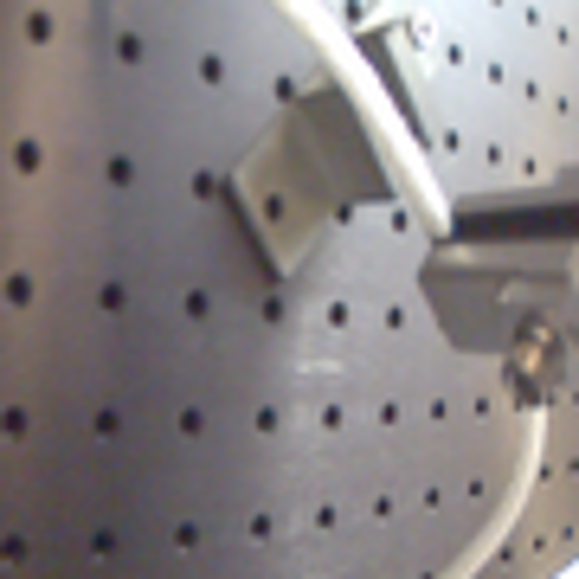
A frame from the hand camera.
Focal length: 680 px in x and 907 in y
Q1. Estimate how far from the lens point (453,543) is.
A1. Looks like 0.247 m.

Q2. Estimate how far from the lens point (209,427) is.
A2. Looks like 0.186 m.

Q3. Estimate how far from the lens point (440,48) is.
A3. Looks like 0.233 m.

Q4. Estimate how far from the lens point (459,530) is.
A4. Looks like 0.249 m.

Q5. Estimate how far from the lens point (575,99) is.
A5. Looks like 0.287 m.

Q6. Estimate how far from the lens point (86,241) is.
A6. Looks like 0.164 m.

